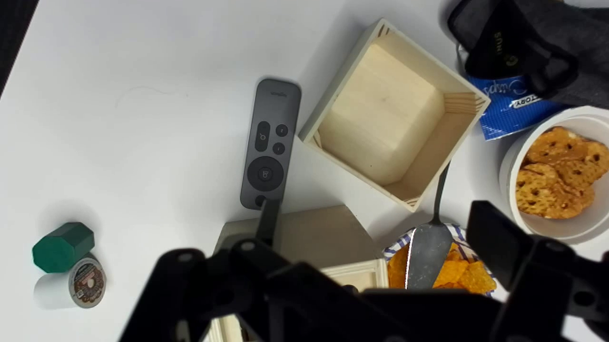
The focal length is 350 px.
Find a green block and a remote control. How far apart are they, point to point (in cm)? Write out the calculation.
Green block: pixel (68, 242), depth ≈ 33.4 cm
Remote control: pixel (278, 93), depth ≈ 36.1 cm
Offset in the image plane ≈ 24.8 cm
Depth offset = 36.1 - 33.4 = 2.7 cm
Straight-line distance = √(offset in the image plane² + depth offset²) = √(24.8² + 2.7²) = 24.9 cm
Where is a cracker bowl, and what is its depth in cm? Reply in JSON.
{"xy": [584, 120], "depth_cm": 36.9}
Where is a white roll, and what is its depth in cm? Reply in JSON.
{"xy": [73, 289], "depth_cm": 33.7}
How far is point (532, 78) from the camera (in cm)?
36.3
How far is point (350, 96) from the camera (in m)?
0.373
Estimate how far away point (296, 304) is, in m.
0.085
